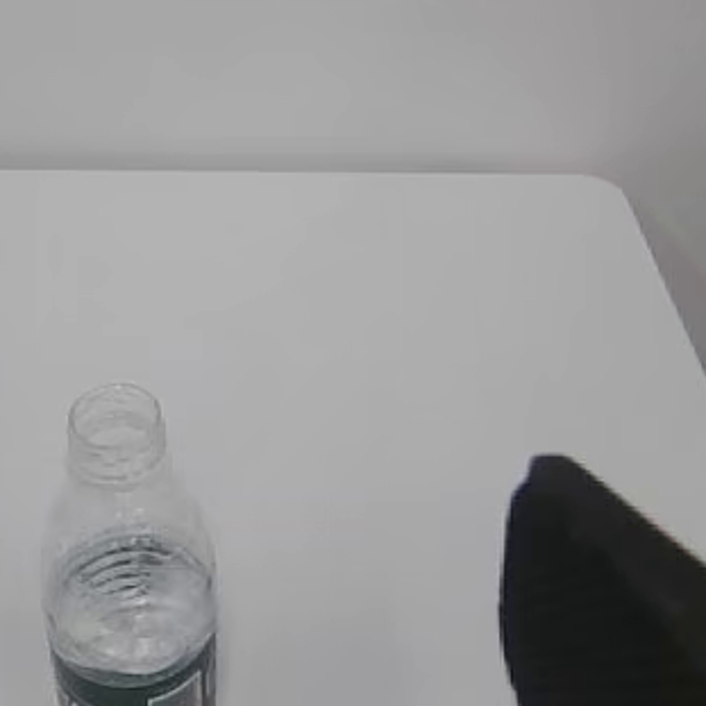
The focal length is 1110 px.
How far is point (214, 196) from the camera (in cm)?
73.8
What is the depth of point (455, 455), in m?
0.55
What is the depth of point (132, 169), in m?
0.78
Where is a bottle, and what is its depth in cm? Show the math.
Position in the image: (135, 625)
Opposite edges: (46, 580), (214, 580)
Apparent span = 214 - 46 = 168 px
True span ≈ 5.6 cm
Depth = focal length × true span / apparent span = 1110 × 5.6 / 168 = 37.0 cm
